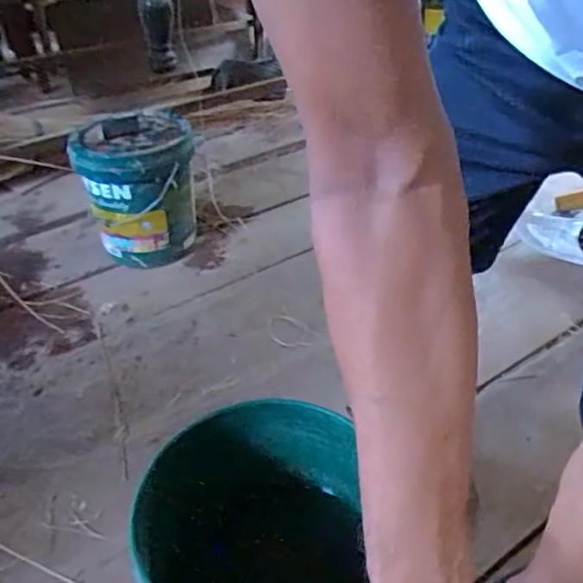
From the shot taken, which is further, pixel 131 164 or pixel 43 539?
pixel 131 164

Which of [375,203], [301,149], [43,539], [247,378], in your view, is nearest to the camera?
[375,203]

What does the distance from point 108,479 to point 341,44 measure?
0.949m

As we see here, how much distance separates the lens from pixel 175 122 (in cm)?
145.6

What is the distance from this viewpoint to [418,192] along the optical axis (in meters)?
0.318

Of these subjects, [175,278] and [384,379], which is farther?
[175,278]

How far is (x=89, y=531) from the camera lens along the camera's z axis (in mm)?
951

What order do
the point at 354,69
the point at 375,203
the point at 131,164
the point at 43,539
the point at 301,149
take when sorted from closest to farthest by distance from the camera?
the point at 354,69 → the point at 375,203 → the point at 43,539 → the point at 131,164 → the point at 301,149

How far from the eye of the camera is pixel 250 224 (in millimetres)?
1595

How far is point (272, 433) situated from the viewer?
0.761 meters

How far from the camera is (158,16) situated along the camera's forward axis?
1428 mm

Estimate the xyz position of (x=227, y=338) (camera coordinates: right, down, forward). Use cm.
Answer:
(-14.4, 10.5, 133.6)

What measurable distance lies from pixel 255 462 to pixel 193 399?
0.466m

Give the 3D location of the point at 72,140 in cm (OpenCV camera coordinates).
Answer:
(-50.6, -35.0, 137.8)

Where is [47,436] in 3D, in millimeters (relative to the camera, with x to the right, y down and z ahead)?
(-463, 275, 1127)

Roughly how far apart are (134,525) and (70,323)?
2.718 ft

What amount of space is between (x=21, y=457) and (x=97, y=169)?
24.61 inches

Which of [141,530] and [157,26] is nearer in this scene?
[141,530]

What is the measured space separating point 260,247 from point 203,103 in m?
0.970

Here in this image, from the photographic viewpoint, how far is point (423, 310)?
1.048 ft

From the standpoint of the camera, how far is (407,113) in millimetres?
297

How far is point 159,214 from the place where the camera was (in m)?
1.433

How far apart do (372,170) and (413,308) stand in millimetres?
77
